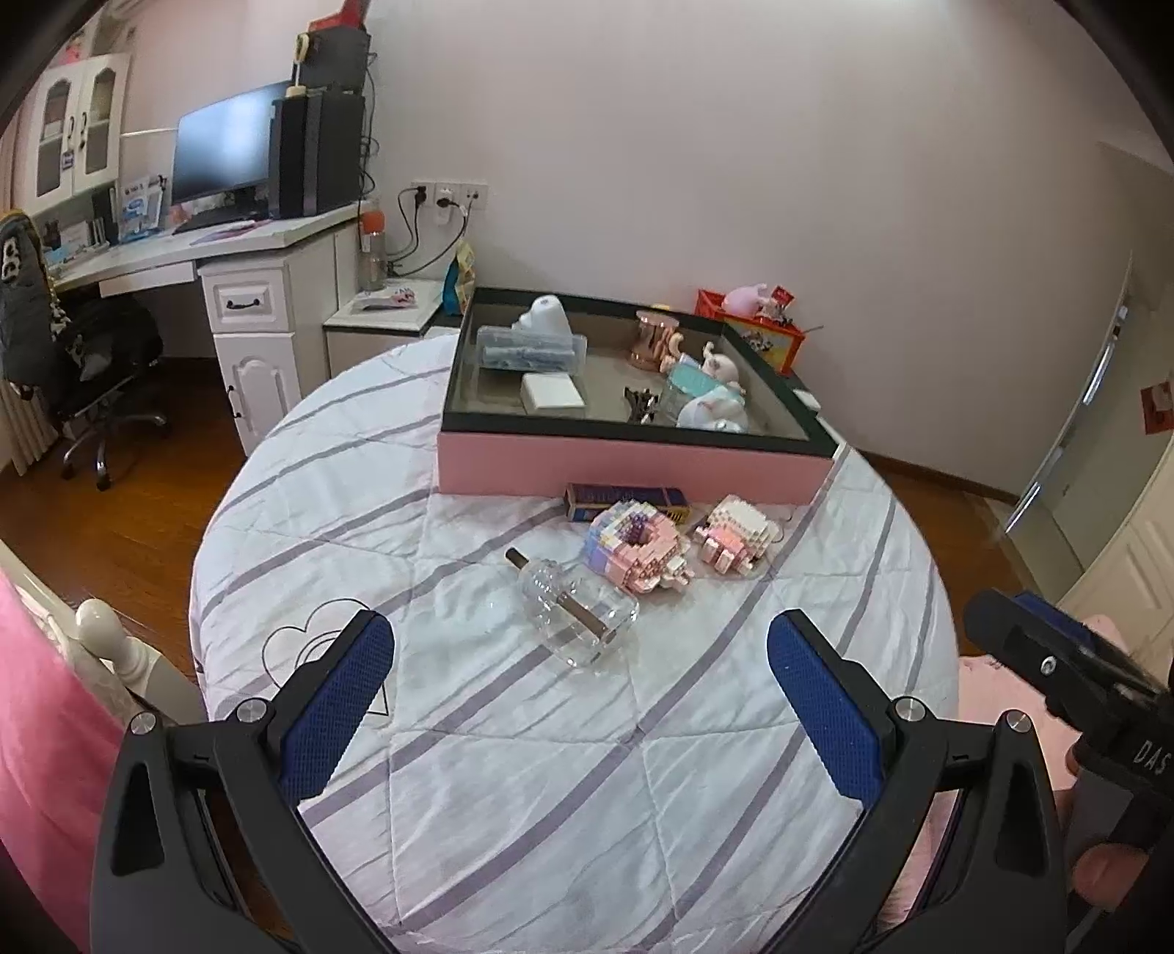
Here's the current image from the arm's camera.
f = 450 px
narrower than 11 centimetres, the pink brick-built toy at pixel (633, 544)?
Yes.
